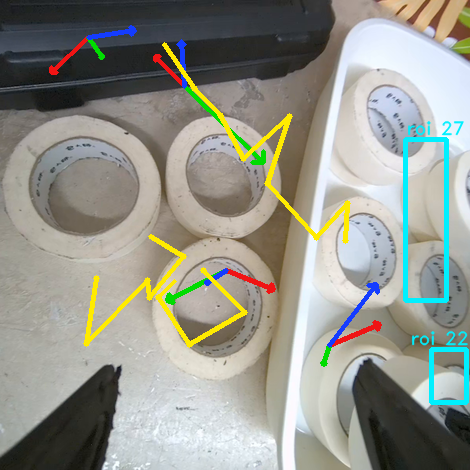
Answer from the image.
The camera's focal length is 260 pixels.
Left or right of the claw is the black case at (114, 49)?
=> Left.
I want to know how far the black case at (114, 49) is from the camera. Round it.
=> About 21 centimeters.
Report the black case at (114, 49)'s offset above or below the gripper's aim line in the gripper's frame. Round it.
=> Up by 11 centimeters.
